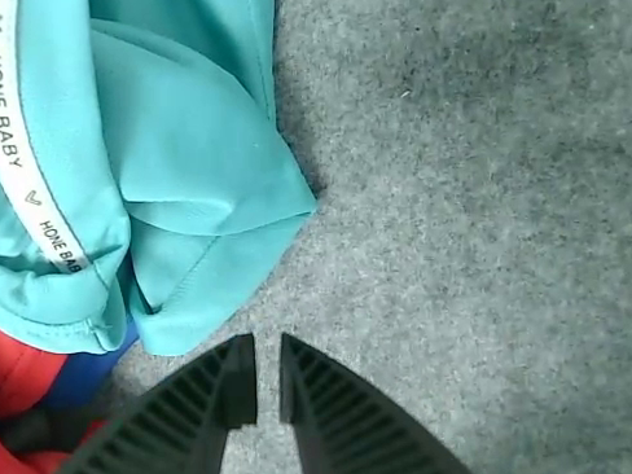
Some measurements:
How far is it from the spot at pixel [303, 242] over to the spot at pixel [131, 339]?
[A] 3.4 centimetres
[B] 13.0 centimetres
[C] 5.4 centimetres
[D] 8.3 centimetres
Answer:
D
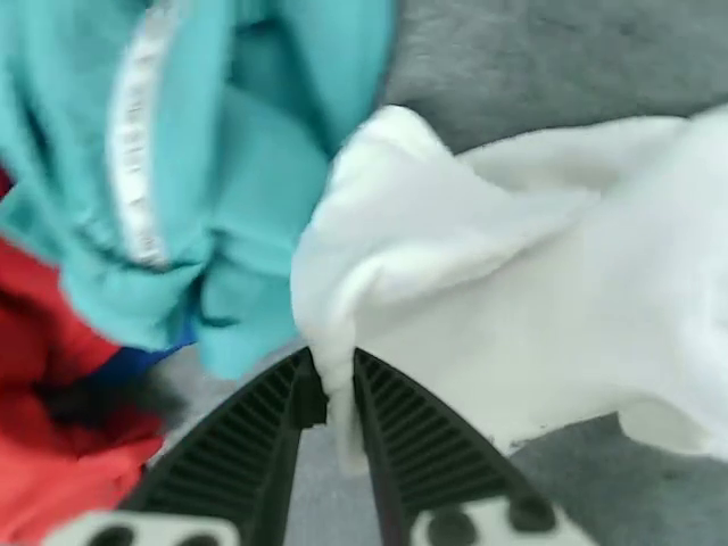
How far is it from the spot at pixel [313, 514] over to the spot at pixel [516, 124]?
[A] 48.1 centimetres
[B] 22.1 centimetres
Answer:
B
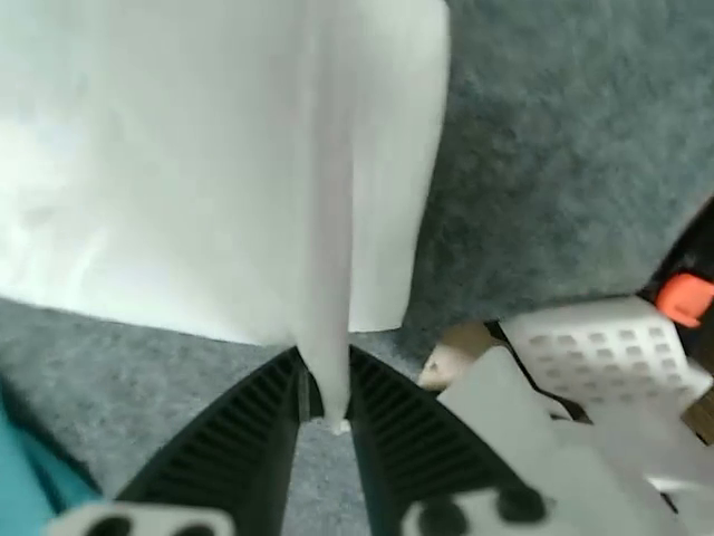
How far is it from the spot at pixel [459, 99] over to the spot at pixel [85, 427]?
[A] 8.8 centimetres
[B] 18.0 centimetres
Answer:
B
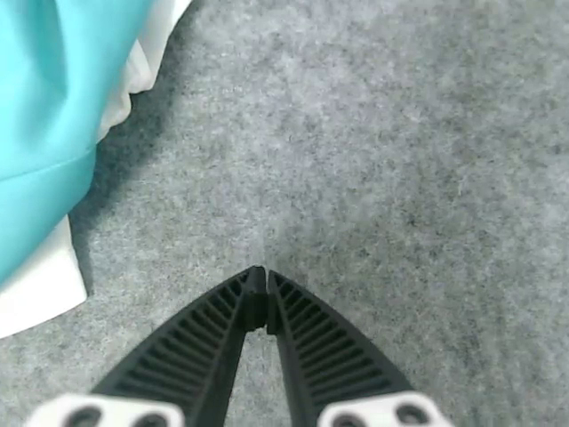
How far is it from the spot at pixel [553, 235] over to the spot at pixel [425, 13]?
[A] 19.1 centimetres
[B] 9.2 centimetres
Answer:
B
